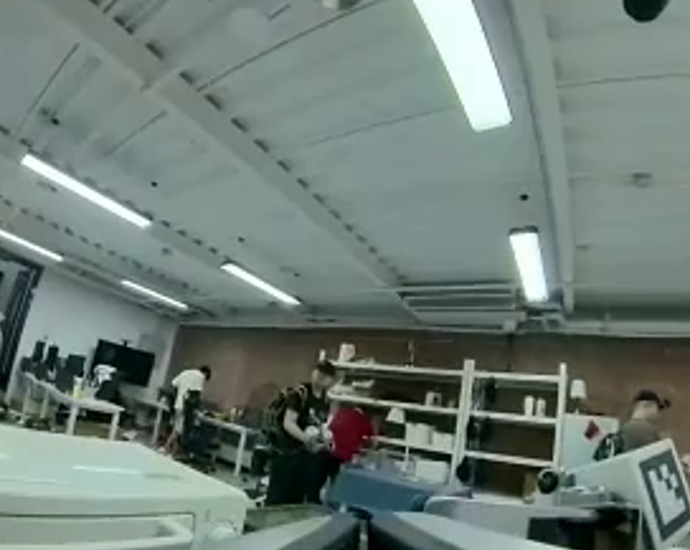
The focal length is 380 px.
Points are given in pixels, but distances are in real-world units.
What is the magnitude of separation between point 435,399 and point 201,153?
3.462 meters

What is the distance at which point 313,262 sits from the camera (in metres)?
4.639

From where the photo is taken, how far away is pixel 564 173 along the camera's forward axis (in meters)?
2.115

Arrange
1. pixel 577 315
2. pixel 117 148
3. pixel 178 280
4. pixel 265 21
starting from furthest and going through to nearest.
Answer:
pixel 178 280
pixel 577 315
pixel 117 148
pixel 265 21

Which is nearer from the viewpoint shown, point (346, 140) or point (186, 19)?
point (186, 19)

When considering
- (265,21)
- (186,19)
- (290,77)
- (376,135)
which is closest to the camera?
(265,21)

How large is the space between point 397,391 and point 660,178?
346.3 cm

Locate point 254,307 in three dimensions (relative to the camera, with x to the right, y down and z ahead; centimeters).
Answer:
(-130.3, 46.2, 544.2)

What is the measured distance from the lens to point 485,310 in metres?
4.215

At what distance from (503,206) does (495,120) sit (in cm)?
136.0

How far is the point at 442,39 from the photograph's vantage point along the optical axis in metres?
1.374

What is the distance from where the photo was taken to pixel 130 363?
461.8 cm

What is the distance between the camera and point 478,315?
14.119ft

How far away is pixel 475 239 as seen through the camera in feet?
11.412

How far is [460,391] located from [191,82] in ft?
12.541

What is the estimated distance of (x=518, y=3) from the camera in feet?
4.250

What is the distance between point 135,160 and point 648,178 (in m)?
3.993

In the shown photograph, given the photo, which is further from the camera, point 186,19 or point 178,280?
point 178,280

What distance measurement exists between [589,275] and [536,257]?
1281 mm

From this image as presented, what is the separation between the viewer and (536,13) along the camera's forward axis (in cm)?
131.0

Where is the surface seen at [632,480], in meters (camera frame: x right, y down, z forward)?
(0.173, 0.118, 0.174)

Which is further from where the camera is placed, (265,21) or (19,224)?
(19,224)

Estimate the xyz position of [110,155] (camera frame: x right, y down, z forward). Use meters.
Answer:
(-2.068, -1.102, 3.100)
